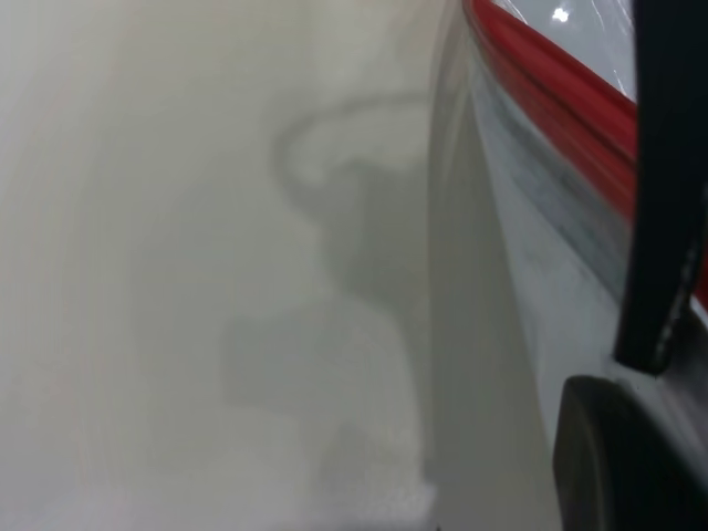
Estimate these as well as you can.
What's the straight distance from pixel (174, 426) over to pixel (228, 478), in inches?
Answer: 0.8 in
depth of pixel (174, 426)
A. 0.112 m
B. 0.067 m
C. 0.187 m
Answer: C. 0.187 m
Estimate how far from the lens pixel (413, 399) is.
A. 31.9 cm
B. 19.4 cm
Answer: B. 19.4 cm
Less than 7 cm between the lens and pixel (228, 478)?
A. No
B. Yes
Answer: A. No
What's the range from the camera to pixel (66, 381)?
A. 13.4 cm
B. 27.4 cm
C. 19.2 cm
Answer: C. 19.2 cm
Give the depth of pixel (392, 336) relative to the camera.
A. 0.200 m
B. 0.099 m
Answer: A. 0.200 m
